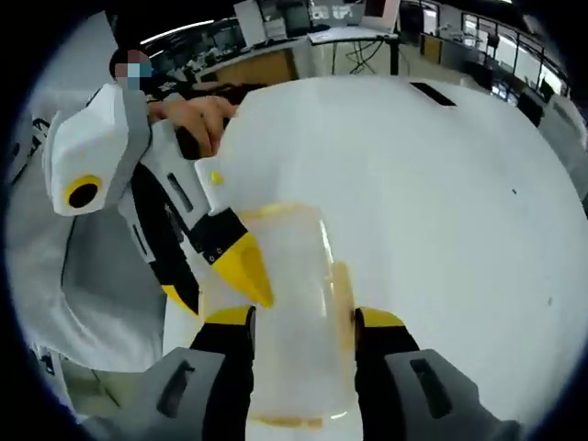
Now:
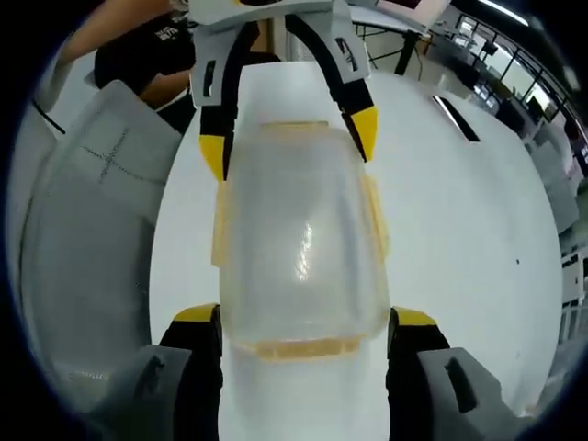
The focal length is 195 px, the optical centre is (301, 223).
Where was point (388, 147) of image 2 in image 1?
[360, 116]
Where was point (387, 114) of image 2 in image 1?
[364, 99]
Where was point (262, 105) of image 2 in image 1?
[276, 108]
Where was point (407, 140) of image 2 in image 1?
[378, 111]
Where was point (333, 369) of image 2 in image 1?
[308, 246]
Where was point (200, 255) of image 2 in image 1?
[230, 182]
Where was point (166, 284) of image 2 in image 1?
hidden
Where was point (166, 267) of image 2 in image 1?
hidden
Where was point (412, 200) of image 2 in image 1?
[377, 141]
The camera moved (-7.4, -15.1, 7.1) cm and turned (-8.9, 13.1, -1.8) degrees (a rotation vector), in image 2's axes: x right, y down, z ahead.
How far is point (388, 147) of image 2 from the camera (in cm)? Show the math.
In image 1: (360, 116)
Lens distortion: too large to triangulate
Estimated depth ≈ 24.3 cm
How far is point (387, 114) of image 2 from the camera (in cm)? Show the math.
In image 1: (364, 99)
Lens distortion: too large to triangulate
Estimated depth ≈ 27.3 cm
